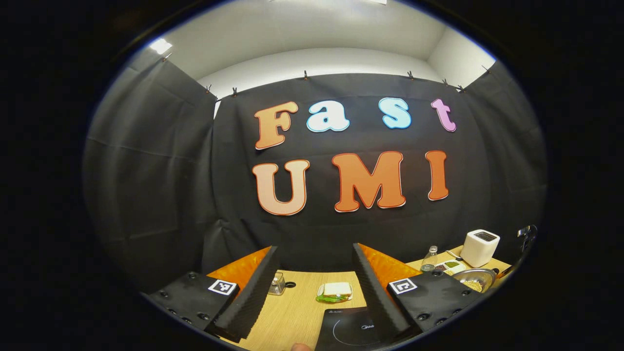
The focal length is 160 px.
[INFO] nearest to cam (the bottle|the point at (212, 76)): the bottle
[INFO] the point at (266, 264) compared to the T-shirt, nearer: not in view
